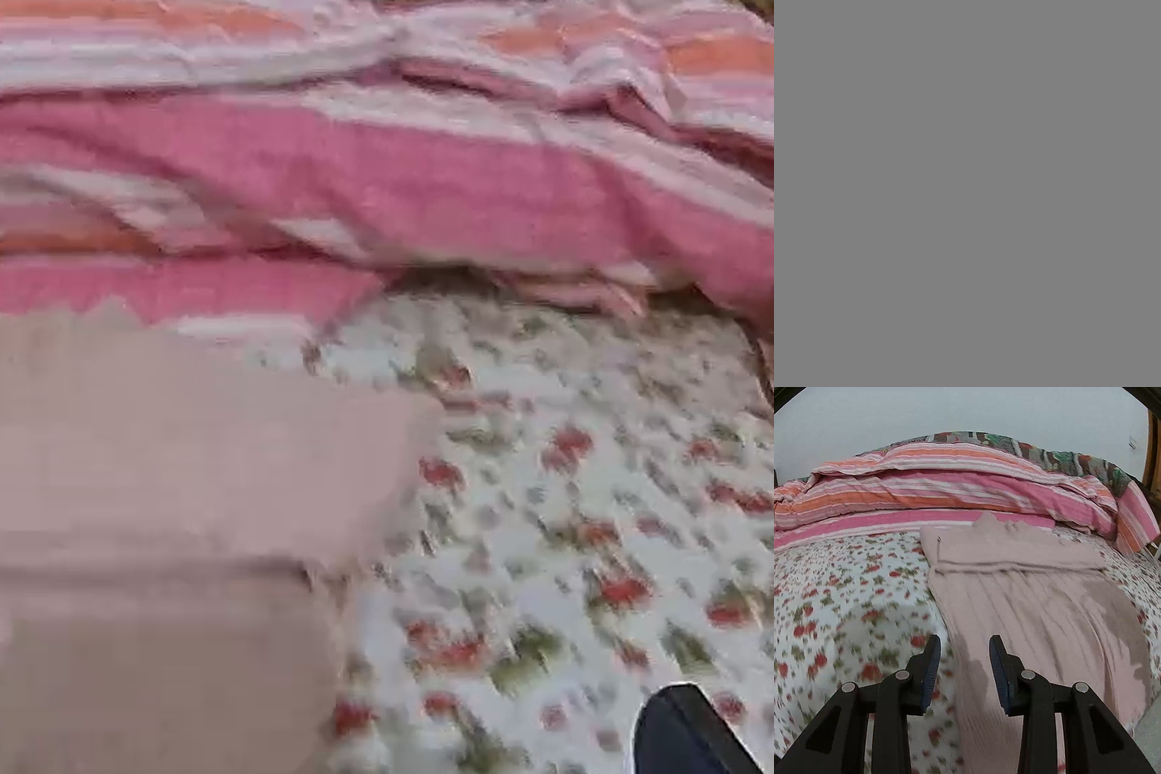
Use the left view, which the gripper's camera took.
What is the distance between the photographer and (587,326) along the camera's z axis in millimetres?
543

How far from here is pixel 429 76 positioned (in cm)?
50.9

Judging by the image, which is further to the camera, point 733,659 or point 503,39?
point 503,39

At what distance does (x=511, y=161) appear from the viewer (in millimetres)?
493

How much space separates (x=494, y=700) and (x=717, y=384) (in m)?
0.302

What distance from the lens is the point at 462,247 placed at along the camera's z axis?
0.510 meters

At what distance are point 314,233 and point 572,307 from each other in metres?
0.179

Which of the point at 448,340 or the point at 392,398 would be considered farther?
the point at 448,340

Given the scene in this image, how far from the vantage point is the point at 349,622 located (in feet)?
0.964

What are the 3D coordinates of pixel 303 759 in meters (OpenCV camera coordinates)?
(-0.024, 0.111, 0.238)

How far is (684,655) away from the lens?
0.942ft

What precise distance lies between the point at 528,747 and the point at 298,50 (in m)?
0.412

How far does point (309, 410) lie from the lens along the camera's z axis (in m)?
0.412

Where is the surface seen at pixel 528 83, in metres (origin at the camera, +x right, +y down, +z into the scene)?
(0.088, -0.184, 0.492)

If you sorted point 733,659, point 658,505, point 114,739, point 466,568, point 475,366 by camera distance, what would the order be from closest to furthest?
point 114,739, point 733,659, point 466,568, point 658,505, point 475,366

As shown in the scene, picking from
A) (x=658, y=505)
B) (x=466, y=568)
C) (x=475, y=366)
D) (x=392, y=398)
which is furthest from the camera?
(x=475, y=366)

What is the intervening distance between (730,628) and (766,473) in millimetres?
136

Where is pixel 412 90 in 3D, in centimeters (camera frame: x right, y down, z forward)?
(1.8, -18.3, 50.6)

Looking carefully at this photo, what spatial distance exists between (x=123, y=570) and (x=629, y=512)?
0.218m

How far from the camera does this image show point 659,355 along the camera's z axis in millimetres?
520

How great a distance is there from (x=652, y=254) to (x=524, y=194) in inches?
3.81

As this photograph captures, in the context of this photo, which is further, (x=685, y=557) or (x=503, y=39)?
(x=503, y=39)

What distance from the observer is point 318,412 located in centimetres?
41.2
